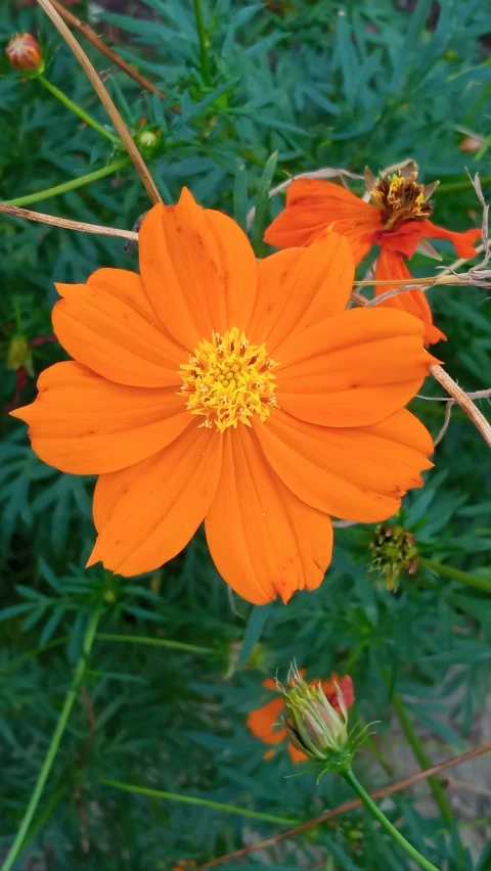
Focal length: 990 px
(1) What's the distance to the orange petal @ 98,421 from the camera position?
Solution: 14.3 centimeters.
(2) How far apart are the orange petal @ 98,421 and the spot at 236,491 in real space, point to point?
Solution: 2.4 centimeters.
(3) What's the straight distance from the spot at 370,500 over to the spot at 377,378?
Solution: 1.8 centimeters.
